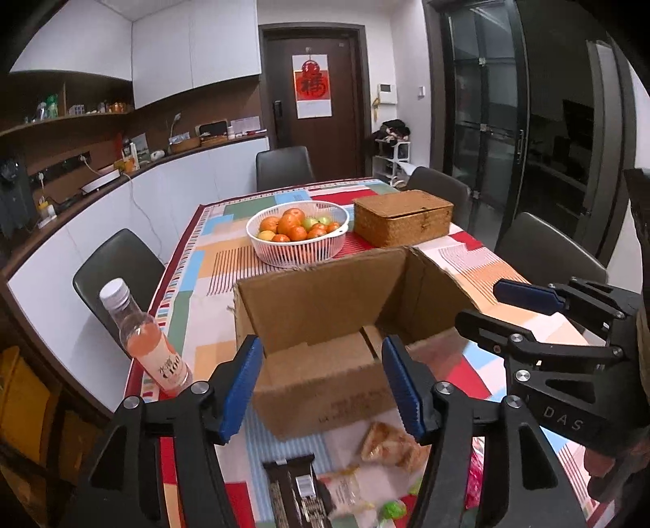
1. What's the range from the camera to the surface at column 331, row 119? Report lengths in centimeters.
Approx. 209.6 cm.
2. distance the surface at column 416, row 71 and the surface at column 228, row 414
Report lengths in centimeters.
Approx. 241.4 cm.
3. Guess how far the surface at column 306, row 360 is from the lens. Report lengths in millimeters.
Approx. 356 mm.
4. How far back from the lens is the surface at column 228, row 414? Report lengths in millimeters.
Approx. 72 mm.
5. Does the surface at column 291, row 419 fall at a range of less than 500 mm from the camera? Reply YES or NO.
YES.
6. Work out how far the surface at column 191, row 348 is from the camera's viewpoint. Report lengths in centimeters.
Approx. 39.0 cm.
